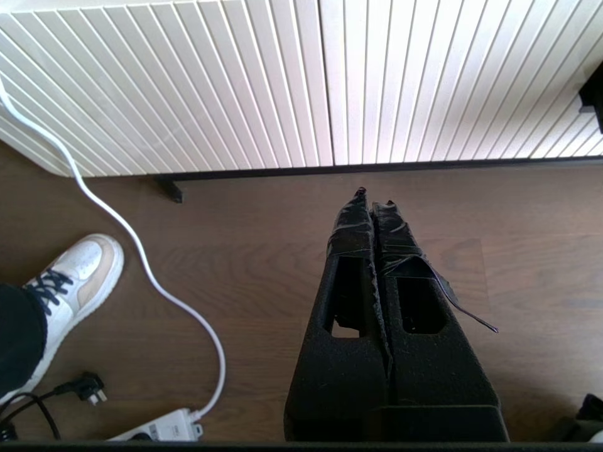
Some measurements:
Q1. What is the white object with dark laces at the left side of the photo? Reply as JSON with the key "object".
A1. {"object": "shoe"}

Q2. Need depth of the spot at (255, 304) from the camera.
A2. It's 73.5 cm away.

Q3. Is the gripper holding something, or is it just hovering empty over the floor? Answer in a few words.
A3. Hovering empty over the floor

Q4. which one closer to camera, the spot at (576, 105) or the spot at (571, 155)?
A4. The spot at (576, 105).

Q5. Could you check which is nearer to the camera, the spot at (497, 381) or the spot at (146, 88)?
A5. The nearer one is the spot at (146, 88).

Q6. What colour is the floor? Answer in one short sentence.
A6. The floor is brown.

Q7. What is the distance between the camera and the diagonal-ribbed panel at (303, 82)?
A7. About 46.6 cm.

